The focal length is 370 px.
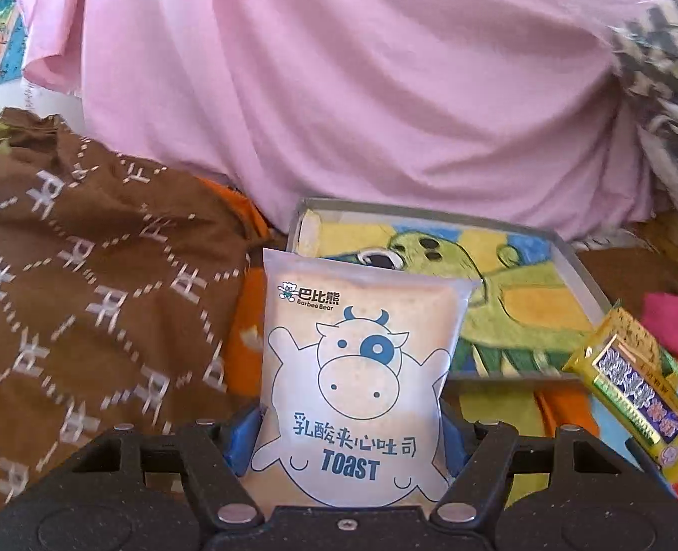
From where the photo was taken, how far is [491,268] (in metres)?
0.43

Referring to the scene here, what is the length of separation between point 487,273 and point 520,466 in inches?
14.49

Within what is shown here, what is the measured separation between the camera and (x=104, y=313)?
0.23m

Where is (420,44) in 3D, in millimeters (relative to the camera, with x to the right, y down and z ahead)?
(100, -296, 403)

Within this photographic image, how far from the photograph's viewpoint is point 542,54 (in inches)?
16.49

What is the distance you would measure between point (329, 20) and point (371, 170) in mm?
200

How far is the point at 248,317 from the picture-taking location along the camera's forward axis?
1.047 feet

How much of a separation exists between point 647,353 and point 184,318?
0.31 meters

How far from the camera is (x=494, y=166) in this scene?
458mm

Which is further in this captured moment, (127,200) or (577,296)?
(577,296)

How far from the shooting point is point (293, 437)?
0.386 feet

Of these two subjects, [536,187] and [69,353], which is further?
[536,187]

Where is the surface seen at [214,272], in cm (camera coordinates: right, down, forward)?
(-10.5, -0.4, 30.7)

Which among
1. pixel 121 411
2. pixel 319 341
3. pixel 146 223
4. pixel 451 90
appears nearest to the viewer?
pixel 319 341

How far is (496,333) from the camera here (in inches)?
13.48

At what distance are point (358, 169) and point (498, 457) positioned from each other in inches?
16.23

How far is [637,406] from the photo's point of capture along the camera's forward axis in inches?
5.99

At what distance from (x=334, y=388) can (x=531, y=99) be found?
0.49 m

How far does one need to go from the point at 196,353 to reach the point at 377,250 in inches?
9.59

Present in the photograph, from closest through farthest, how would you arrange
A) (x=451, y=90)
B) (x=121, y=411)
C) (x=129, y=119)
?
(x=121, y=411), (x=129, y=119), (x=451, y=90)

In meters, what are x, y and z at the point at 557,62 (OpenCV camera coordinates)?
(0.317, -0.326, 0.421)

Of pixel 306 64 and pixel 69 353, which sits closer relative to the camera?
pixel 69 353

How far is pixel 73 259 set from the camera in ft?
0.84
